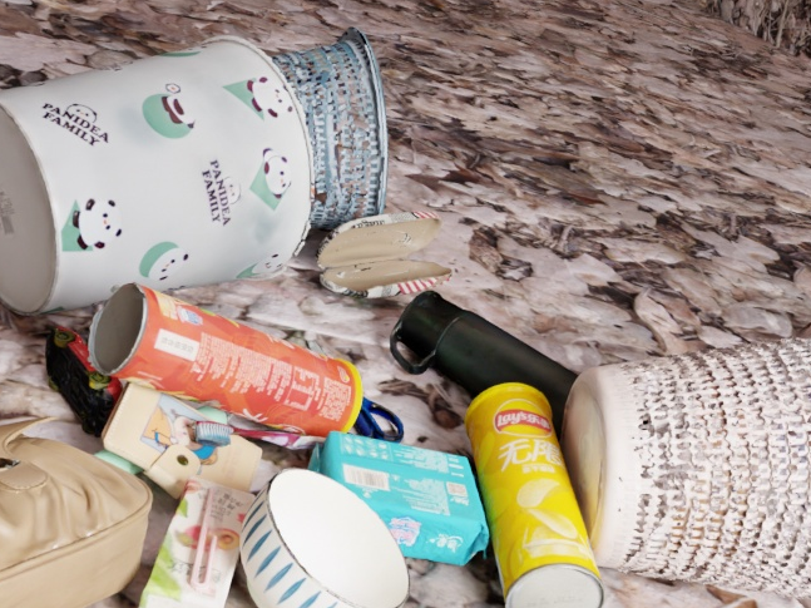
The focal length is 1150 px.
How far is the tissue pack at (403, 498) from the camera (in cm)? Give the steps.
Edge pixels: (309, 468), (482, 503)
Real size parallel to the image plane: about 13.2 cm
Size in pixels = sqrt((482 - 309)^2 + (503 - 468)^2) = 177 px
Depth = focal length * real size / size in pixels = 1150 * 13.2 / 177 = 85.8 cm
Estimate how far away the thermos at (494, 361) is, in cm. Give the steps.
Edge pixels: (396, 322), (569, 392)
Real size parallel to the image plane: about 16.9 cm
Size in pixels = sqrt((569 - 396)^2 + (392 - 322)^2) = 187 px
Depth = focal length * real size / size in pixels = 1150 * 16.9 / 187 = 103.9 cm
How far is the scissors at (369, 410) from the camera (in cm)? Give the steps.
Edge pixels: (303, 341), (403, 438)
Real size parallel to the image plane: about 12.3 cm
Size in pixels = sqrt((403 - 303)^2 + (438 - 341)^2) = 139 px
Depth = focal length * real size / size in pixels = 1150 * 12.3 / 139 = 101.8 cm
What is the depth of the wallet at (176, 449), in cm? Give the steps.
Edge pixels: (106, 423), (255, 475)
Real size parallel to the image plane: about 11.5 cm
Size in pixels = sqrt((255 - 106)^2 + (475 - 423)^2) = 158 px
Depth = focal length * real size / size in pixels = 1150 * 11.5 / 158 = 83.7 cm
